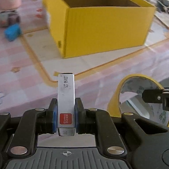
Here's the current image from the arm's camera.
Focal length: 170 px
Between the slim white staple box seen at (66,100) and the open yellow cardboard box seen at (102,25), the one that comes first in depth is the slim white staple box.
